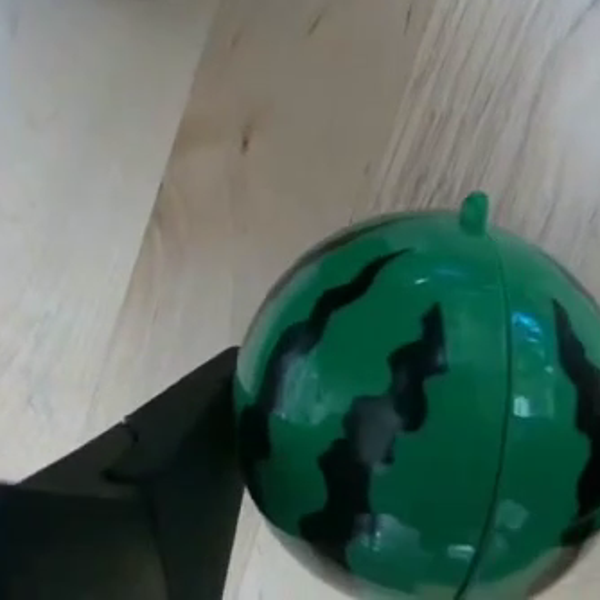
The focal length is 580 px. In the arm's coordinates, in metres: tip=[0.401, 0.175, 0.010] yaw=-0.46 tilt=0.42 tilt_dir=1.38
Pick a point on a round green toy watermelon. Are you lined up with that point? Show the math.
Round green toy watermelon: pixel (435, 399)
Where the gripper would land: (439, 383)
Offset right in the picture: about 0.001 m
Offset up in the picture: about 0.003 m
Picture right, in the arm's axes = (cos(yaw), sin(yaw)) = (cos(-0.46), sin(-0.46)) = (0.896, -0.444)
Picture up, in the arm's axes = (-sin(yaw), cos(yaw)) = (0.444, 0.896)
Move = offset right * picture right + offset up * picture up = 0.001 * (0.896, -0.444) + 0.003 * (0.444, 0.896) = (0.002, 0.002) m
Target = tip + move = (0.401, 0.175) + (0.002, 0.002) = (0.403, 0.177) m
Length of the move = sqrt(0.002^2 + 0.002^2) = 0.003 m
Lined up (within 0.02 m)? 0.003 < 0.02, so yes
